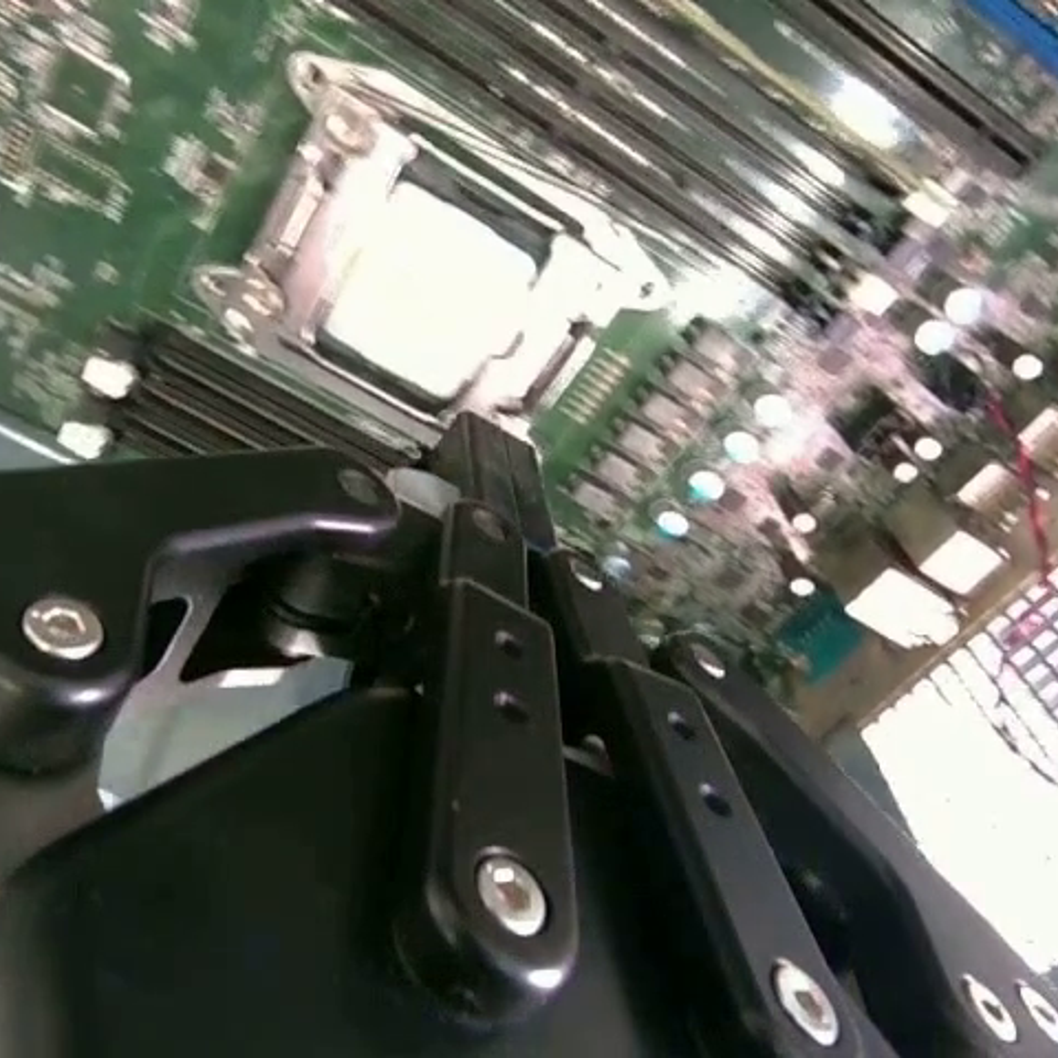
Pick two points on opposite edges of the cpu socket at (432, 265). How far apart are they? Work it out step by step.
True size ≈ 7.5 cm
Opposite edges: (358, 406), (498, 141)
Size in the image = √((498 − 358)² + (406 − 141)²) = 300 px
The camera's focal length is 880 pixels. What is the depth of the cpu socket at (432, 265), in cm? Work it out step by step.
Depth = focal length × true size ÷ size in the image = 880 × 7.5 ÷ 300 = 22.0 cm
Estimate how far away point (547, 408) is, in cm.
23.3
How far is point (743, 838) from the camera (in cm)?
7.9
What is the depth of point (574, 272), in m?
0.211
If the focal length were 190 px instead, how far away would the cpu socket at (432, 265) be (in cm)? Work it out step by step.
Depth = focal length × true size ÷ size in the image = 190 × 7.5 ÷ 300 = 4.8 cm
